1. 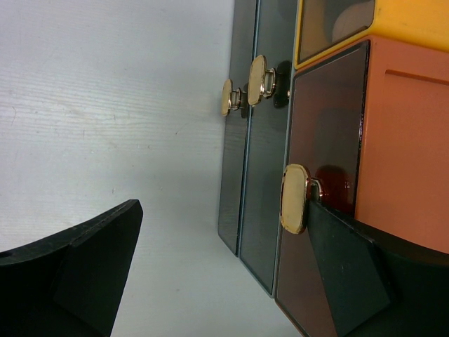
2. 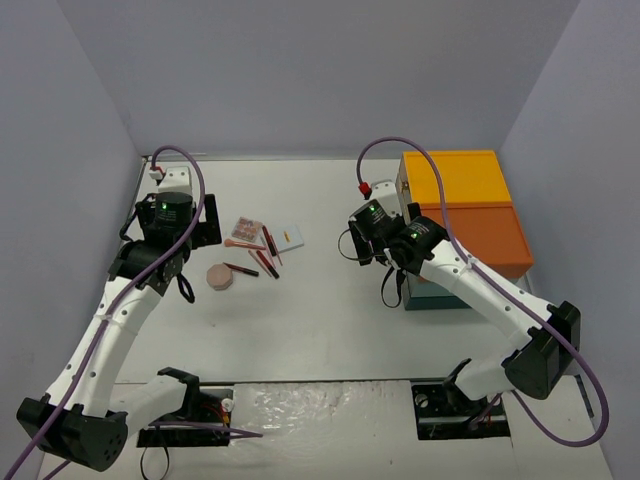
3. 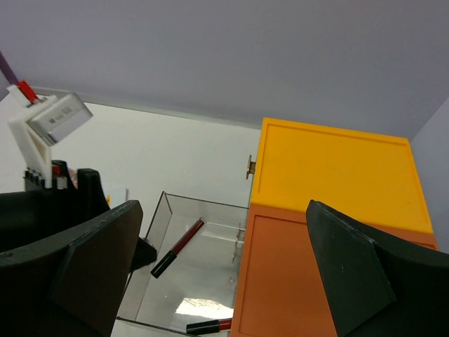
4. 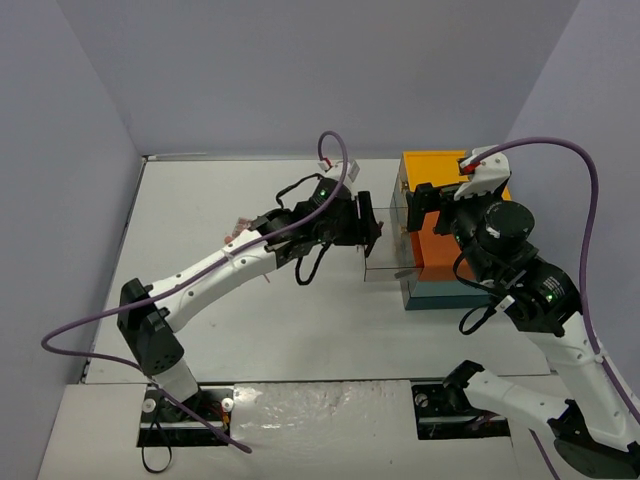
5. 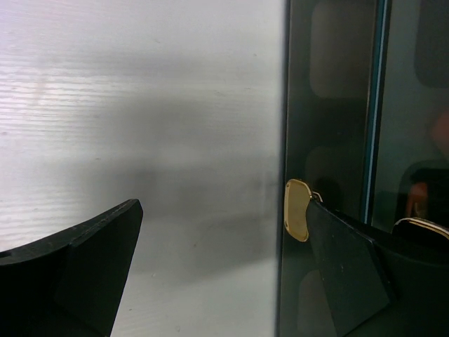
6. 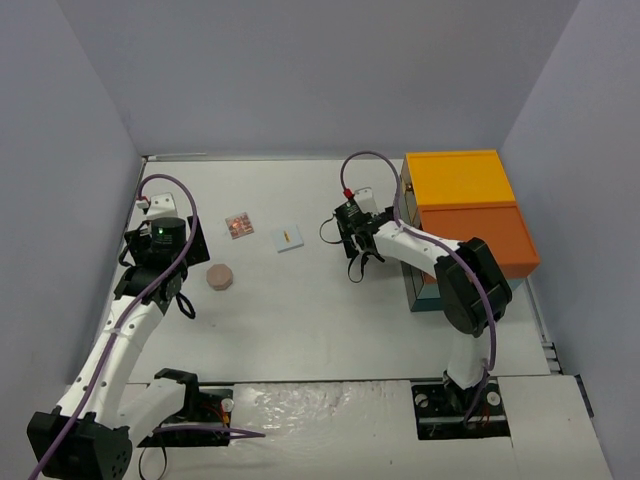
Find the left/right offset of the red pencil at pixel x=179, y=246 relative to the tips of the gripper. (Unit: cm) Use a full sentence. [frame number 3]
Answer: The left-right offset of the red pencil at pixel x=179, y=246 with respect to the end effector is 6.1cm left.
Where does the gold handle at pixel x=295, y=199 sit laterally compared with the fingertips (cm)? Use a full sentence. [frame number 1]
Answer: Laterally, the gold handle at pixel x=295, y=199 lies away from the gripper tips by 4.1cm right.
